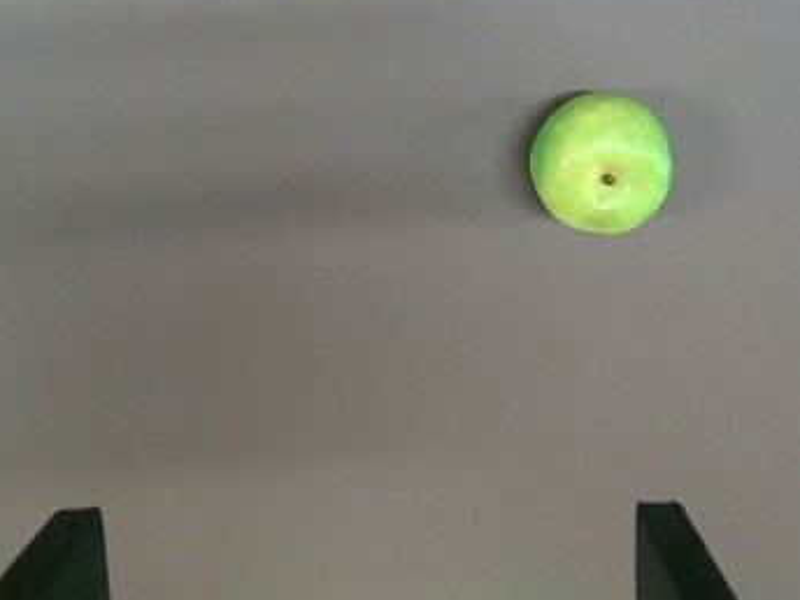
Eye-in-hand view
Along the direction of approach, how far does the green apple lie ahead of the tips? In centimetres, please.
34.4 cm along the approach axis.
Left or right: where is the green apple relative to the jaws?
Pretty sure it's right.
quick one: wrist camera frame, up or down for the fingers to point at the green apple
Go up.
